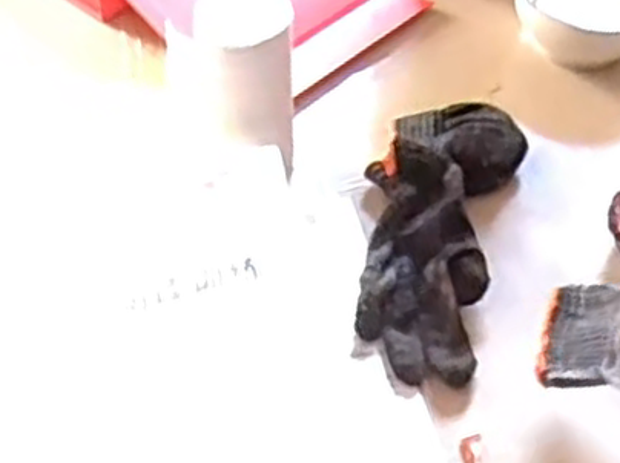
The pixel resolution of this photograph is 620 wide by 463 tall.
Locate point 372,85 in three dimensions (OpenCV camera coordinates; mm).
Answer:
(48, -114, 804)

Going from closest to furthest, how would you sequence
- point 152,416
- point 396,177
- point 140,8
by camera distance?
point 152,416, point 396,177, point 140,8

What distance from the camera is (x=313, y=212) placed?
70.7 cm

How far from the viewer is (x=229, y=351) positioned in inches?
25.47

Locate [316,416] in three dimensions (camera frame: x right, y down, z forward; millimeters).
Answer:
(4, 109, 620)

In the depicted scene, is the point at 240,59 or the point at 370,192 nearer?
the point at 240,59

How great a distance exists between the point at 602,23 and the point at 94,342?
46.3cm

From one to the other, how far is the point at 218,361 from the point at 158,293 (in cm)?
6.8

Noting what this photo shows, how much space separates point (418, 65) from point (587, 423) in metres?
0.338

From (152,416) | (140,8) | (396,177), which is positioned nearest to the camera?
(152,416)

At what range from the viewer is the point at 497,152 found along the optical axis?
718 mm

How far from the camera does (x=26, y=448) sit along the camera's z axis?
0.594 metres

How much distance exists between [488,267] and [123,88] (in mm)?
323

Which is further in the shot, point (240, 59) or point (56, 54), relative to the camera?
point (56, 54)

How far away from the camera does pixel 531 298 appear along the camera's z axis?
2.189ft

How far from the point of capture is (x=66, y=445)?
600 mm

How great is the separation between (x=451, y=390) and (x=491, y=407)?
2.5 centimetres

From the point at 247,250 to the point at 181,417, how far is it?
0.127 meters

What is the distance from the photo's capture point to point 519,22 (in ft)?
2.712

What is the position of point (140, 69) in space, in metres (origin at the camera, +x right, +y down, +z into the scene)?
(-0.134, -0.128, 0.815)

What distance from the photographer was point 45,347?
643mm

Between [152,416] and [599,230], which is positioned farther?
[599,230]

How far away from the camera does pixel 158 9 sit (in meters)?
0.805
